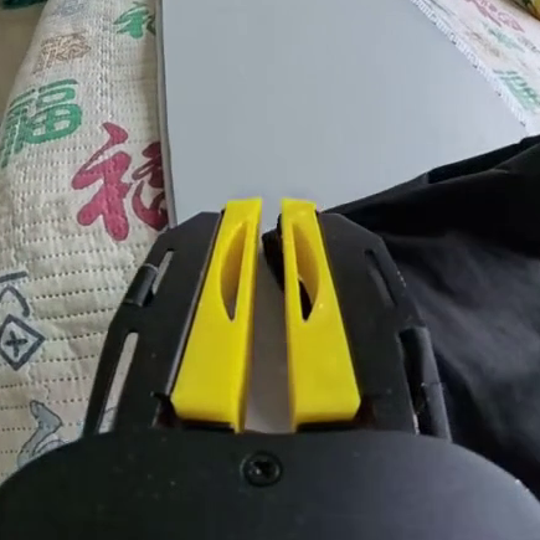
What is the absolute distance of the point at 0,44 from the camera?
98.1cm

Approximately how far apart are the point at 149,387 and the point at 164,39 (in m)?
0.41

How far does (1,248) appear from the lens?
233mm

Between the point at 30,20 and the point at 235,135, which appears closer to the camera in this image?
the point at 235,135

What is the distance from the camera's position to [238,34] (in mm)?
361

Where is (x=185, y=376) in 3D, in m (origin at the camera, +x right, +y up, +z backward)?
(-0.017, -0.023, -0.071)

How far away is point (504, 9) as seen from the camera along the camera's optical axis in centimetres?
74.2

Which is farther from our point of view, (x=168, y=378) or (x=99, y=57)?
(x=99, y=57)

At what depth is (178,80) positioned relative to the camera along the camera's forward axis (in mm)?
310

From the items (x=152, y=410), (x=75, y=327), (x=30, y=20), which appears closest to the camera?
(x=152, y=410)

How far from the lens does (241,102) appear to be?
0.31 metres

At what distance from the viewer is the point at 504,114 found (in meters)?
0.41

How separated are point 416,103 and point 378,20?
218 millimetres

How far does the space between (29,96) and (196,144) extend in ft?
0.73

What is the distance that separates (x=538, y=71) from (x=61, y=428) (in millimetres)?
972

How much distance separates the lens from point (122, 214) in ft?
0.85

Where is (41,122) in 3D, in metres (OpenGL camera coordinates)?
(-0.230, 0.135, -0.280)

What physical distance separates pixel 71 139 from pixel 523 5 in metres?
1.53

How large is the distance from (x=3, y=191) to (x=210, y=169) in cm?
19.0

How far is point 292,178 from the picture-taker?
0.29m

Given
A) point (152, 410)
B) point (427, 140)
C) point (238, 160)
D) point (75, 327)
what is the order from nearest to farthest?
1. point (152, 410)
2. point (75, 327)
3. point (238, 160)
4. point (427, 140)

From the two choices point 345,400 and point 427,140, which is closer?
point 345,400

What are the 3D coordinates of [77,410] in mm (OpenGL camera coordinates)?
(-120, -94, -198)
